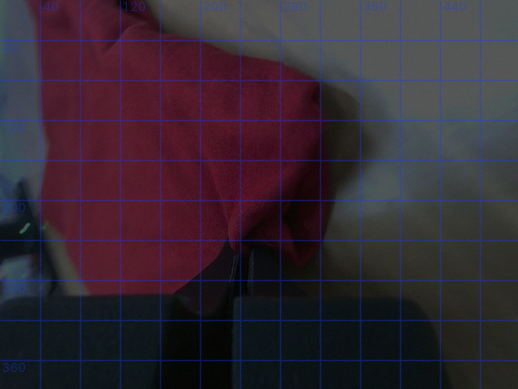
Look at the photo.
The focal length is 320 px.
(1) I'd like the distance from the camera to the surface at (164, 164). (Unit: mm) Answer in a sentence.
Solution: The camera is separated from the surface at (164, 164) by 172 mm.
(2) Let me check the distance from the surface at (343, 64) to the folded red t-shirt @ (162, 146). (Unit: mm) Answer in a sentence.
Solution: Going straight from the surface at (343, 64) to the folded red t-shirt @ (162, 146) covers 103 mm.
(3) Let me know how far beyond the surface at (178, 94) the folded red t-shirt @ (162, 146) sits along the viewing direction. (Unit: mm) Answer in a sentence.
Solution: Depth-wise, the folded red t-shirt @ (162, 146) exceeds the surface at (178, 94) by 26 mm.
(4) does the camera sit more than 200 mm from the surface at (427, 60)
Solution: No.
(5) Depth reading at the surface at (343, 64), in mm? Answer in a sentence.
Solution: The z-distance from the camera to the surface at (343, 64) is 112 mm.
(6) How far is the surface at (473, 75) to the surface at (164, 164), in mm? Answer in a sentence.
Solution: Between the surface at (473, 75) and the surface at (164, 164), the distance is 141 mm.
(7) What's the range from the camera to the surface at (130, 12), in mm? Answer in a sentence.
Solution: The distance from the camera to the surface at (130, 12) comes out to 198 mm.
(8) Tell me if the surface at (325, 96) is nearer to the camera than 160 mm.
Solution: Yes.
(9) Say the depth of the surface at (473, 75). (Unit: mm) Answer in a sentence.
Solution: As far as I can tell, the surface at (473, 75) is 86 mm from the camera.
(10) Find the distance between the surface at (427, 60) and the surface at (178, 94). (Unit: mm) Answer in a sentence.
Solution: A straight line from the surface at (427, 60) to the surface at (178, 94) would be 102 mm long.
